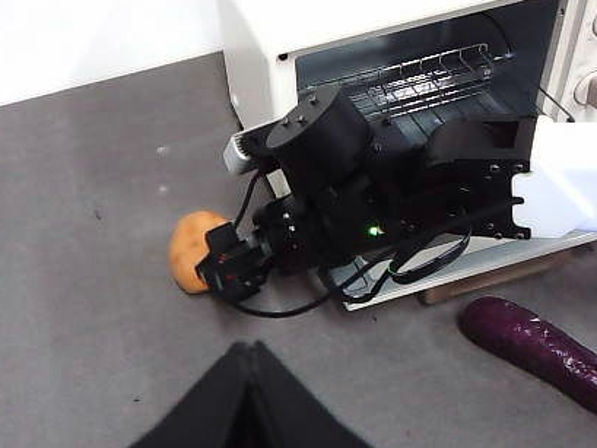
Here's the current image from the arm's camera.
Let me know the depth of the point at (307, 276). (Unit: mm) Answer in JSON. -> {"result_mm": 625}
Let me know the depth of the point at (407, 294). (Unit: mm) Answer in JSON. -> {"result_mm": 554}
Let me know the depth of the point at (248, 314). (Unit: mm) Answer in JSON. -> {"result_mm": 596}
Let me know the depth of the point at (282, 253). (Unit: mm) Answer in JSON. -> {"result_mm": 498}
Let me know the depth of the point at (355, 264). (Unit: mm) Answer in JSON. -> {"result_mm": 567}
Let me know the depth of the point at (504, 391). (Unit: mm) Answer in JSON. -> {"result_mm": 532}
